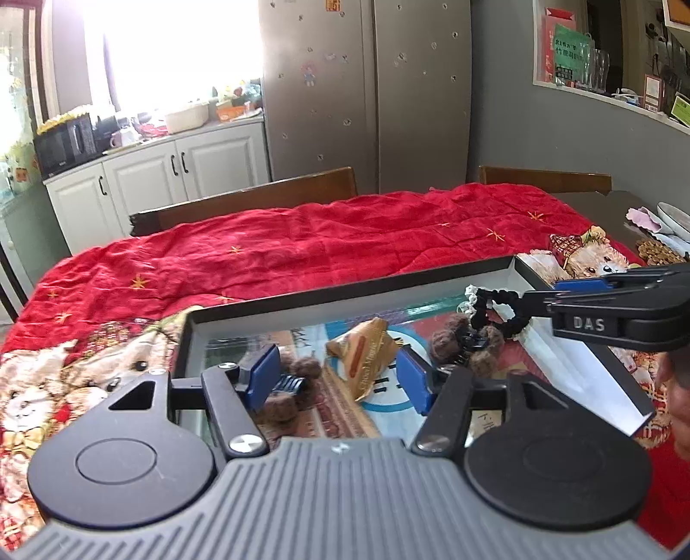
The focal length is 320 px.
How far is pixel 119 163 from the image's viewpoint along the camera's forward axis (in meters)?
1.30

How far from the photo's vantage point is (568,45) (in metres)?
0.69

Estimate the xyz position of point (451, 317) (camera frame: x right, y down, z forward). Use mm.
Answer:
(85, 34, 238)

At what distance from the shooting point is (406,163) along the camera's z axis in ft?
4.36

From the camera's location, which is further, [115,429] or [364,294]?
[364,294]

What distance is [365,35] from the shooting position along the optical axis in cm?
98.9

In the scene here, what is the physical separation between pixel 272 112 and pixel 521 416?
125.8 centimetres

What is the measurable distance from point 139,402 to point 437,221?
43.2cm

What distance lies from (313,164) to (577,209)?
99.9 cm

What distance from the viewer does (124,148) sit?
126.8 cm

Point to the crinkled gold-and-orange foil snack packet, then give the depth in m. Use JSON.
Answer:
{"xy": [365, 356], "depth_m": 0.210}

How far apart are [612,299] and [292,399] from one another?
0.19m

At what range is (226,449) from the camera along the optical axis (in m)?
0.06

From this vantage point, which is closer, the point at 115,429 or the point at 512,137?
the point at 115,429

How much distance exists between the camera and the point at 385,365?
230 mm

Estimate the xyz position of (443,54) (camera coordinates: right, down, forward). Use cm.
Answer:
(43.7, -94.2, 108.7)

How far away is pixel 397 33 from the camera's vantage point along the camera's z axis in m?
1.00

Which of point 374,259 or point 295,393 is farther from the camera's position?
point 374,259
